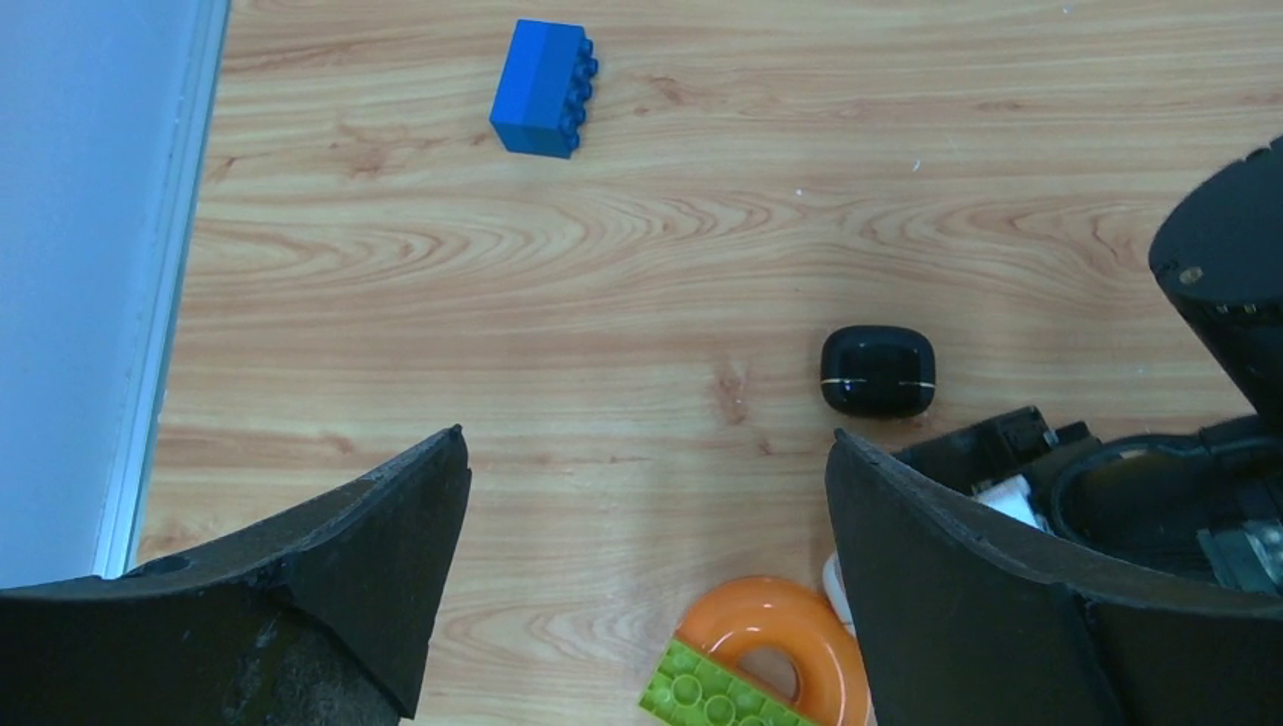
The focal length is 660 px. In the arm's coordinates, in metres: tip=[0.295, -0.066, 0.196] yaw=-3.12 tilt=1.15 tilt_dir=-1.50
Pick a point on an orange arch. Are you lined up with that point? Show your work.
Orange arch: at (760, 613)
Going straight down, the gripper lands at: (688, 499)
Offset right in the picture ≈ 0.033 m
Offset up in the picture ≈ -0.053 m
Picture right, in the arm's axes = (cos(yaw), sin(yaw)) = (cos(-3.12), sin(-3.12)) = (-1.000, -0.022)
Picture up, in the arm's axes = (-sin(yaw), cos(yaw)) = (0.022, -1.000)
Move = offset right × picture right + offset up × picture up = 0.033 × (-1.000, -0.022) + (-0.053) × (0.022, -1.000) = (-0.034, 0.052) m
New position = tip + move = (0.295, -0.066) + (-0.034, 0.052) = (0.261, -0.014) m
Distance to move = √((-0.034)² + 0.052²) = 0.062 m
Lined up (within 0.02 m)? 0.062 ≥ 0.02, so no
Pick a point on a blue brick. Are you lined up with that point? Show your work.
Blue brick: at (549, 68)
Going straight down, the gripper lands at: (688, 499)
Offset right in the picture ≈ -0.071 m
Offset up in the picture ≈ 0.225 m
Picture right, in the arm's axes = (cos(yaw), sin(yaw)) = (cos(-3.12), sin(-3.12)) = (-1.000, -0.022)
Picture up, in the arm's axes = (-sin(yaw), cos(yaw)) = (0.022, -1.000)
Move = offset right × picture right + offset up × picture up = -0.071 × (-1.000, -0.022) + 0.225 × (0.022, -1.000) = (0.076, -0.223) m
New position = tip + move = (0.295, -0.066) + (0.076, -0.223) = (0.371, -0.289) m
Distance to move = √(0.076² + (-0.223)²) = 0.236 m
Lined up (within 0.02 m)? 0.236 ≥ 0.02, so no
